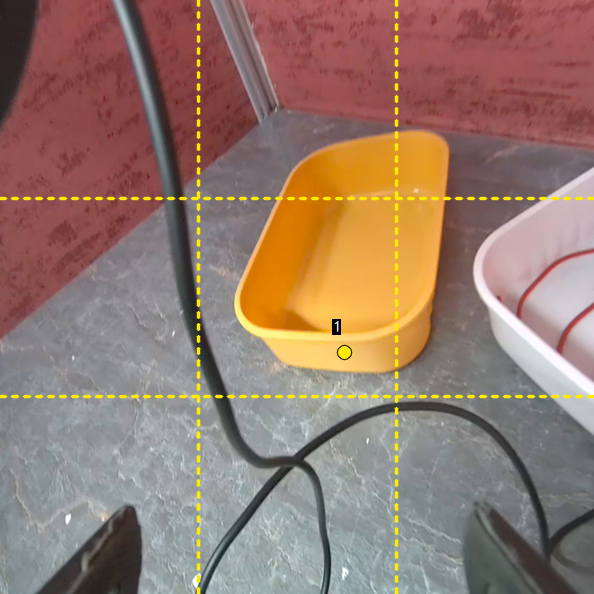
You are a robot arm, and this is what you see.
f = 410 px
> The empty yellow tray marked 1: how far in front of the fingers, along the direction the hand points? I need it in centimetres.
19.2 cm
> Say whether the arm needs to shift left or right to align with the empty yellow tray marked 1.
Right
